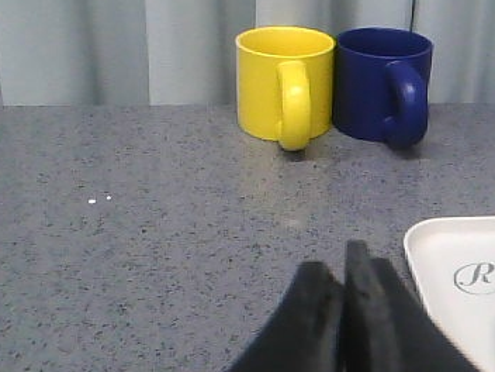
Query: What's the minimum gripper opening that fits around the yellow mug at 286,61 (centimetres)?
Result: ~8.2 cm
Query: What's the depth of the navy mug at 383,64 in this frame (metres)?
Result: ~0.580 m
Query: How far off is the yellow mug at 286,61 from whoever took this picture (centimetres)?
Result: ~57.5 cm
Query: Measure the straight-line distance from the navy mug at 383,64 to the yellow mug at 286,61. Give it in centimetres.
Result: ~8.2 cm
